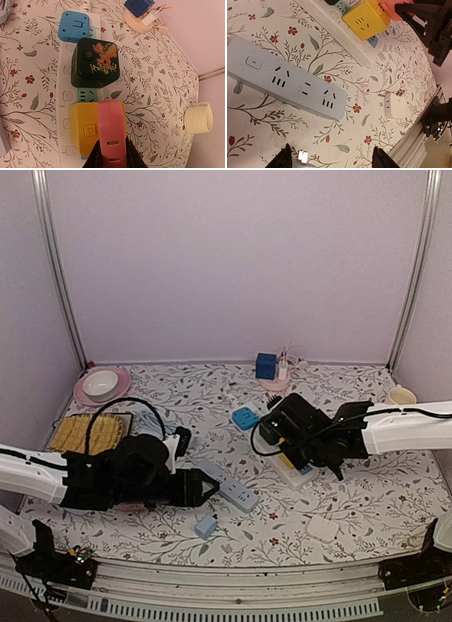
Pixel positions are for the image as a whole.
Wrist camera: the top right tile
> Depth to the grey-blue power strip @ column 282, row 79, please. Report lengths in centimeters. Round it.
Around 17 centimeters
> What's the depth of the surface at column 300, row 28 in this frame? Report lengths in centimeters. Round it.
Around 24 centimeters
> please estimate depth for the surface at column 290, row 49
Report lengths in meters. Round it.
Around 0.22 meters
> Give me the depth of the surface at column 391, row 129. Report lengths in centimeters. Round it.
Around 31 centimeters
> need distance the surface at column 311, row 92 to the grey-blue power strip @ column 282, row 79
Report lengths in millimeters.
Around 39 millimeters
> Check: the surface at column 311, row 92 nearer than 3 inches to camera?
No
